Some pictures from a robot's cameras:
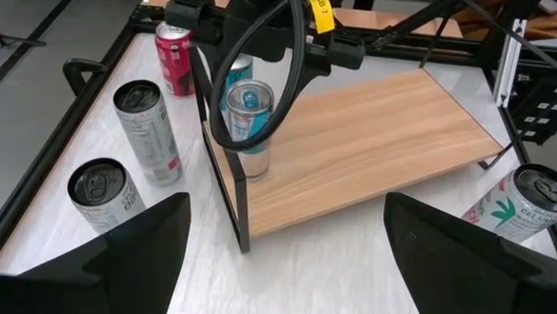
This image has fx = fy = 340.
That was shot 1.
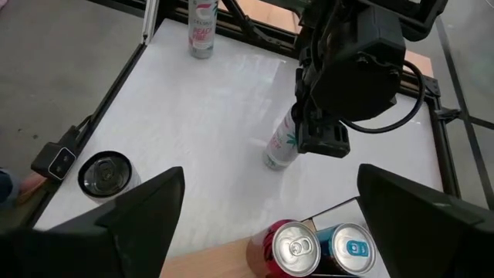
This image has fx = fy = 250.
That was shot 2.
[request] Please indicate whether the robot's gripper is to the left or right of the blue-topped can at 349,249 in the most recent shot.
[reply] left
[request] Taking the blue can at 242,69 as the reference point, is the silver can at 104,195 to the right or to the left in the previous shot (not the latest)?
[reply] left
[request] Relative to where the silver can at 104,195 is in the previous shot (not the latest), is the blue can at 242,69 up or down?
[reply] up
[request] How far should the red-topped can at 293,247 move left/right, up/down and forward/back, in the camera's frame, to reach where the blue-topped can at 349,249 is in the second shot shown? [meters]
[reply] 0.059 to the right, 0.002 down and 0.001 back
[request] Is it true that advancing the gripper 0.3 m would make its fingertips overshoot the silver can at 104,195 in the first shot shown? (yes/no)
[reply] Yes.
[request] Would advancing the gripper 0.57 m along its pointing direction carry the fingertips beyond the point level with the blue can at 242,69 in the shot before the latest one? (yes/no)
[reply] Yes.
